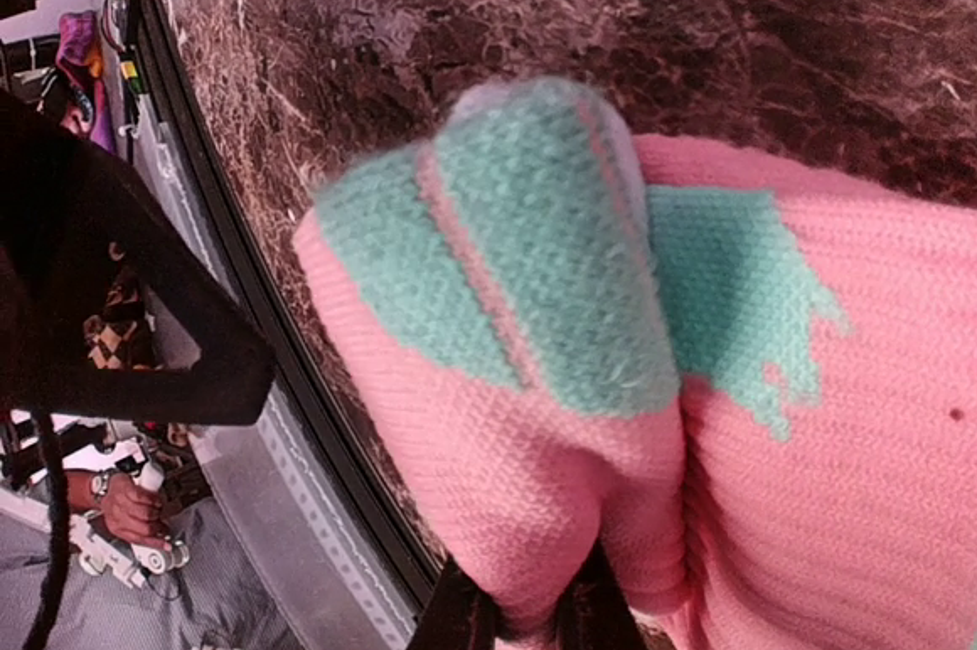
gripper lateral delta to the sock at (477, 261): left 0.4 cm
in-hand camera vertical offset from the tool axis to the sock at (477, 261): up 6.6 cm
